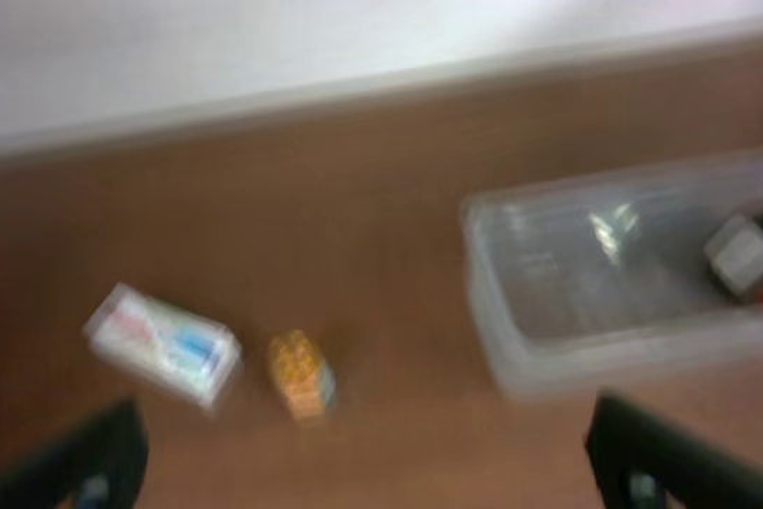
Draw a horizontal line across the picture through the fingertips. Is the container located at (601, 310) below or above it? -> above
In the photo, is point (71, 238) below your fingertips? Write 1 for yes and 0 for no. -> 0
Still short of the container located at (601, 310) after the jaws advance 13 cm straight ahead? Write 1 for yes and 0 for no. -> 1
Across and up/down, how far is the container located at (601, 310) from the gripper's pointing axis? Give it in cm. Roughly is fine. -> right 20 cm / down 15 cm
